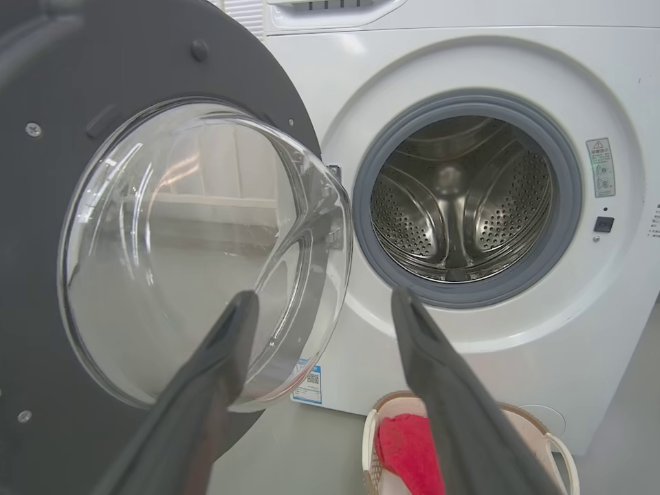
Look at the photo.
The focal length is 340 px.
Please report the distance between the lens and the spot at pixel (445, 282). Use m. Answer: 0.57 m.
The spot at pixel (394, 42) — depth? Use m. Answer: Roughly 0.46 m from the viewpoint.
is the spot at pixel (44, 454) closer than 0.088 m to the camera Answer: no
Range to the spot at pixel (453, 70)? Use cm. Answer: I'd say 46 cm.
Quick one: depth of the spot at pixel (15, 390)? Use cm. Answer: About 19 cm from the camera.
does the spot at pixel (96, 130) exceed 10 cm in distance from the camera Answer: yes
